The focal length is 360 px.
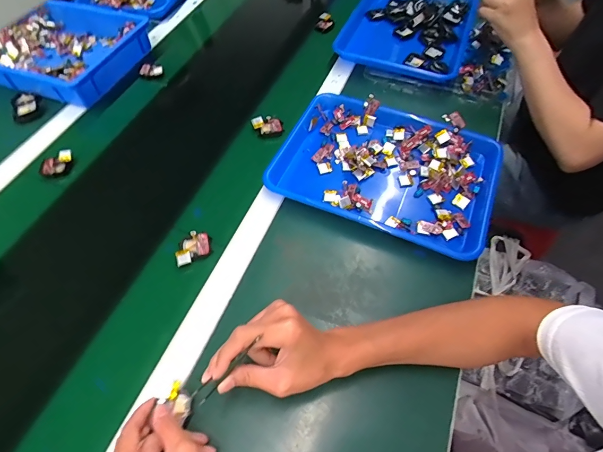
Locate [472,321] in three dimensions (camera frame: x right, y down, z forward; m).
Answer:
(0.190, 0.106, 0.405)

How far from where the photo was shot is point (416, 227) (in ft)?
1.750

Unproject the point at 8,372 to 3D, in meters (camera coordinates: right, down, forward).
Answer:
(-0.577, 0.288, 0.717)

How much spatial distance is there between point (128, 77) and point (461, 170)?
66.2cm

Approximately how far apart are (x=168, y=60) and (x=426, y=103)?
1.754ft

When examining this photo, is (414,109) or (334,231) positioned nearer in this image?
(334,231)

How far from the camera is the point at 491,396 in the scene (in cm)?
68.6

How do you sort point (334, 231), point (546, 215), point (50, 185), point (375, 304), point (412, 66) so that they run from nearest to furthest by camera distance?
point (375, 304) < point (334, 231) < point (50, 185) < point (412, 66) < point (546, 215)

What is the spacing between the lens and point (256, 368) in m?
0.359

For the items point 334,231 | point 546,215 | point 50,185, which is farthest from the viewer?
point 546,215

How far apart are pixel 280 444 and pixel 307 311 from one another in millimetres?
153

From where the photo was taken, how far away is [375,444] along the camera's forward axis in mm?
393

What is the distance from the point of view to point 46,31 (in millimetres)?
820

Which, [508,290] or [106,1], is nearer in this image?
[508,290]

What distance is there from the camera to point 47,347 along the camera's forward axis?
2.522 feet

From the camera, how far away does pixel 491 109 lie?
70.3 cm

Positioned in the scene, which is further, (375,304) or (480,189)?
(480,189)

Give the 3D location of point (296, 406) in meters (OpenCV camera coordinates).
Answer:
(-0.006, 0.203, 0.412)

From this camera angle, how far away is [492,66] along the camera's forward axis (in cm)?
73.7

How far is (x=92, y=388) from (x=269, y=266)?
0.253 metres

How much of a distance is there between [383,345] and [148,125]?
1.121m

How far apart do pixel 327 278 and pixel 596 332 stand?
0.947 feet

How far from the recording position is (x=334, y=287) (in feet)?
1.608
